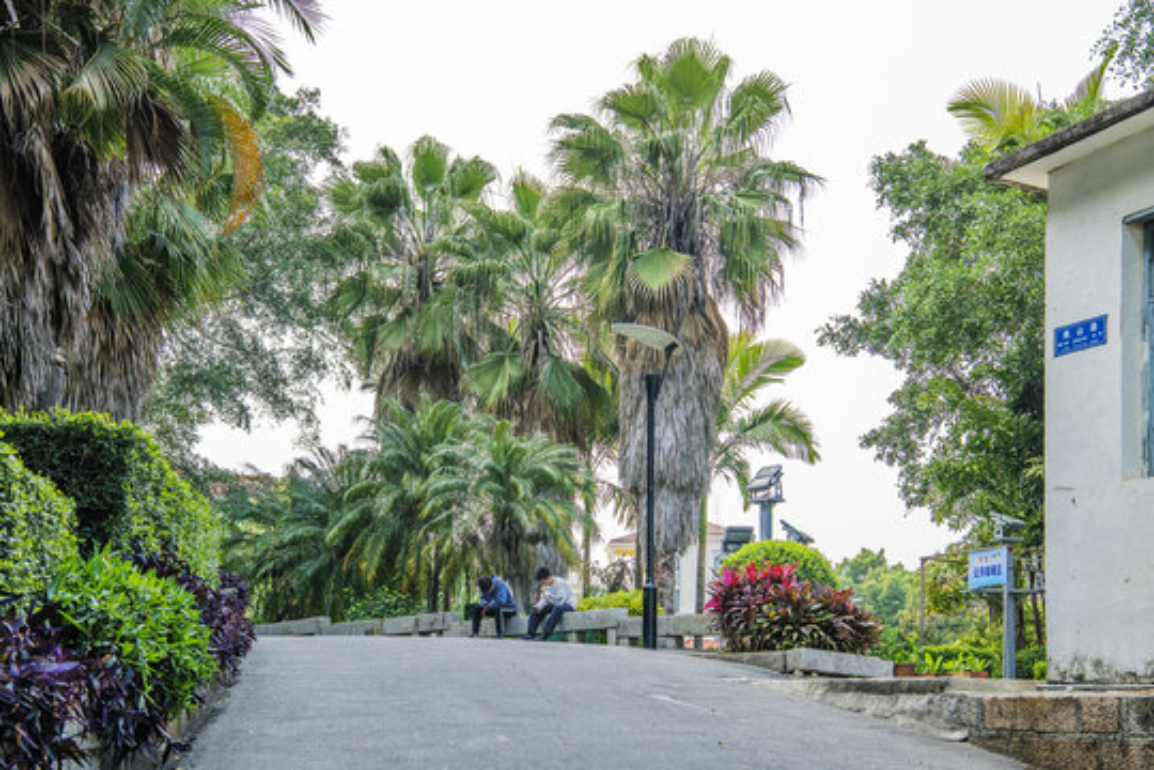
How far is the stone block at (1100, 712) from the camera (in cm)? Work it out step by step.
Endpoints: (1080, 714), (1121, 714)
Physical span ≈ 25.6 cm
Apparent span = 1121 − 1080 = 41 px
Focal length ≈ 1290 px
Depth = focal length × physical span ÷ apparent span = 1290 × 25.6 ÷ 41 = 805.5 cm
